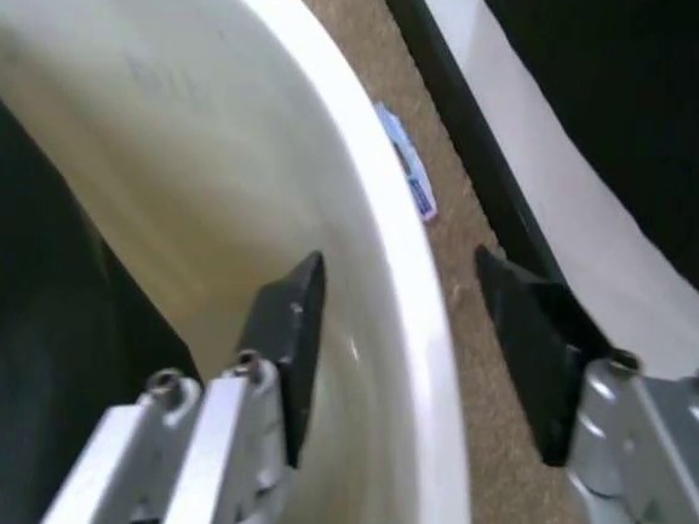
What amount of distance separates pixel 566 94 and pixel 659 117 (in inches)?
1.47

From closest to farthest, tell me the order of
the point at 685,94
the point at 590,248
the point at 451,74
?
the point at 685,94 → the point at 590,248 → the point at 451,74

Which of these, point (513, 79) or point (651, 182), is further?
point (513, 79)

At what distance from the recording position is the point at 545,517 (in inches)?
11.93

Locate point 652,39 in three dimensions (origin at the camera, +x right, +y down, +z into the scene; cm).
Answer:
(9.6, -5.3, 12.1)

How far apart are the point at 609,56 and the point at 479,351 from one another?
0.229 m

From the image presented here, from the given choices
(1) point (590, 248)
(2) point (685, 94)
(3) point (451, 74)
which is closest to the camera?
(2) point (685, 94)

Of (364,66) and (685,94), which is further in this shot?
(364,66)

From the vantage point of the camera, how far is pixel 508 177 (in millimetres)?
311

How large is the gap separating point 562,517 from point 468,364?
115 mm

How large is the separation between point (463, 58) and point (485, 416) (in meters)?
0.221

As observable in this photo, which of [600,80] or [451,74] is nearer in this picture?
[600,80]

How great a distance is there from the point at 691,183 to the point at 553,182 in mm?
146

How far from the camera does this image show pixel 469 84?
12.54 inches

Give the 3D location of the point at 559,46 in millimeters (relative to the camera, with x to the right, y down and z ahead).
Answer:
(83, -63, 153)

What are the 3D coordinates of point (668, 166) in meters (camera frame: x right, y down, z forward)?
(0.109, -0.024, 0.130)

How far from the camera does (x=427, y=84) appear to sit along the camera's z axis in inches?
14.75

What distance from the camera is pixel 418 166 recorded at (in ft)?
1.204

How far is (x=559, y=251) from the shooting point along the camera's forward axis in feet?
0.922

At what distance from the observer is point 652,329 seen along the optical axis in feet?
0.735

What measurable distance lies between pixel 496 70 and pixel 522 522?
26.3cm

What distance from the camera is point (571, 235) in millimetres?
266

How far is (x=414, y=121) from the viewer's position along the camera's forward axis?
1.241ft
